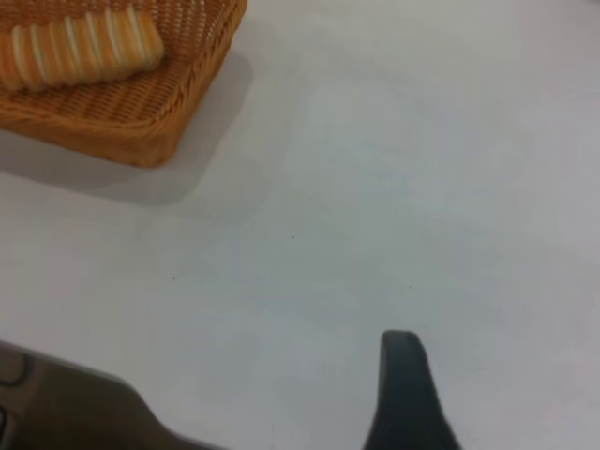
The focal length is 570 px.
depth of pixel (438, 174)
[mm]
525 mm

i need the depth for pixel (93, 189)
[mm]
495 mm

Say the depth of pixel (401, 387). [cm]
10.1 cm

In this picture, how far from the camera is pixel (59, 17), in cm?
57.3 cm

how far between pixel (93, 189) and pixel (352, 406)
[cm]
28.2 cm

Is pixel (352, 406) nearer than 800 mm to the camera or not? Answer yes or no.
yes

